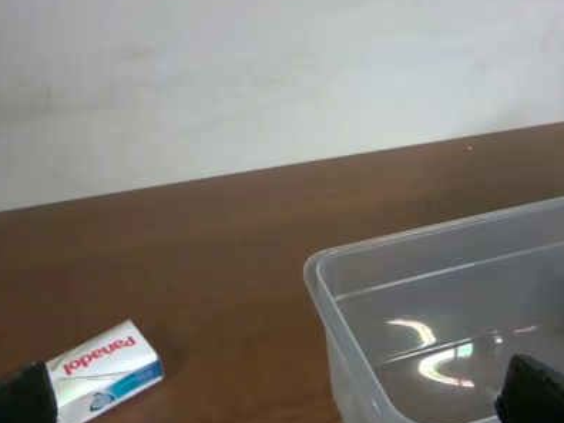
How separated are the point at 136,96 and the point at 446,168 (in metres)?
0.393

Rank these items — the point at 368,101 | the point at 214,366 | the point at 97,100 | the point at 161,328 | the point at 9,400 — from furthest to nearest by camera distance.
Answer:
the point at 368,101
the point at 97,100
the point at 161,328
the point at 214,366
the point at 9,400

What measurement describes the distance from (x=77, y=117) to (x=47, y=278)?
0.692 feet

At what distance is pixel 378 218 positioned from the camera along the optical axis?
1.605ft

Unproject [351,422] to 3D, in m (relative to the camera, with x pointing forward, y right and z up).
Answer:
(0.264, 0.040, -0.122)

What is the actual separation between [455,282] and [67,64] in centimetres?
47.8

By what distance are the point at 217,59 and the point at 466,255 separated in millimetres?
394

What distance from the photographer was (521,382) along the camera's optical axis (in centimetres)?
8.7

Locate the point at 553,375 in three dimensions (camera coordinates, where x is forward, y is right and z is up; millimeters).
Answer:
(81, 48, -29)

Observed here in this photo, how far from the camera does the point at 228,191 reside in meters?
0.579

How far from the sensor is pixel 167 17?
52.9 centimetres

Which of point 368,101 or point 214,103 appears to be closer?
point 214,103

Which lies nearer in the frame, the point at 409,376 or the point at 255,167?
the point at 409,376

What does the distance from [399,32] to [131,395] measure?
0.514 metres

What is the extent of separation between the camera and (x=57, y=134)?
0.560 metres

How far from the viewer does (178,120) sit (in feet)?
1.908

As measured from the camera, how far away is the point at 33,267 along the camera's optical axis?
0.466 metres

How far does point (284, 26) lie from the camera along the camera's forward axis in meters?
0.558

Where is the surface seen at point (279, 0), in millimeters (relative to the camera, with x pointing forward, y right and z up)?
(545, -3, 247)

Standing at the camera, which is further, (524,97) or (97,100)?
(524,97)

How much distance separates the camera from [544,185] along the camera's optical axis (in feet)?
1.702

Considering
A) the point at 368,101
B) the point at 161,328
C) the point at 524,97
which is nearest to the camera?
the point at 161,328

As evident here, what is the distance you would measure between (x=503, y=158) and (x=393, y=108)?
0.509 ft
